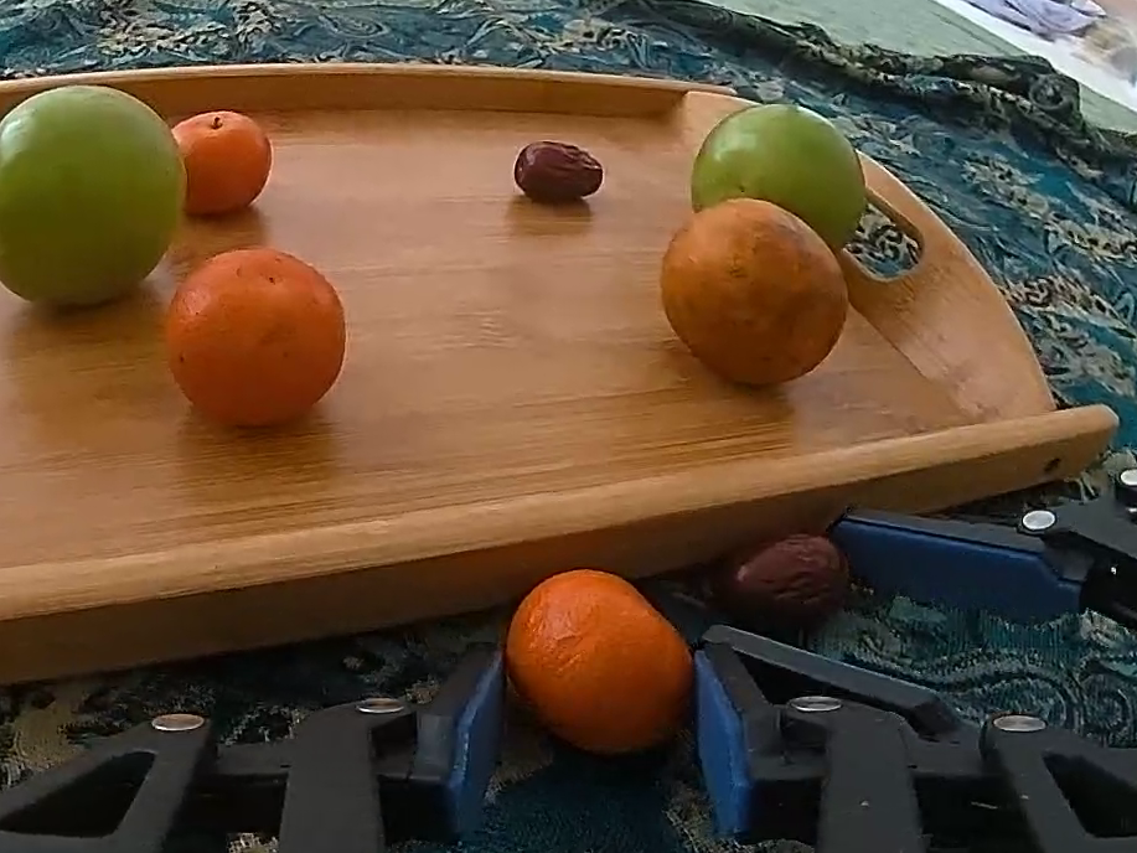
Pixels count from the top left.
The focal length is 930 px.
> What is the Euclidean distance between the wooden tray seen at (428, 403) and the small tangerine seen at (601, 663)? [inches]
3.9 inches
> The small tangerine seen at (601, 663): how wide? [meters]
0.033 meters
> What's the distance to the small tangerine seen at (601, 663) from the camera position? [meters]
0.139 meters
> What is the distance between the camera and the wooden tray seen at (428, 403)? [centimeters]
21.7 centimeters
